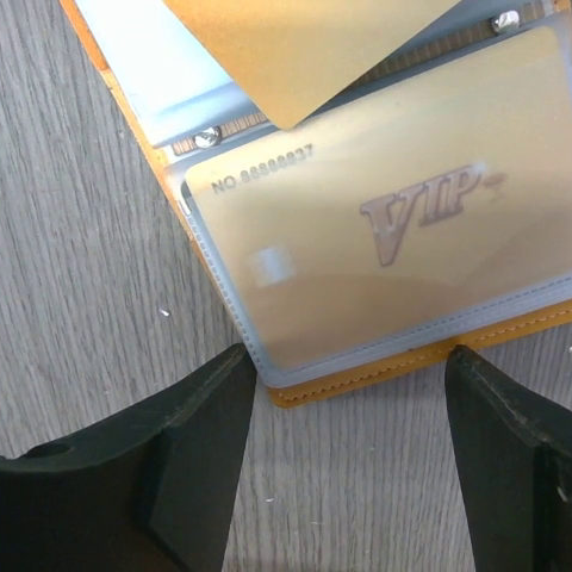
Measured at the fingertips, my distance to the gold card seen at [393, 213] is 0.050 m.
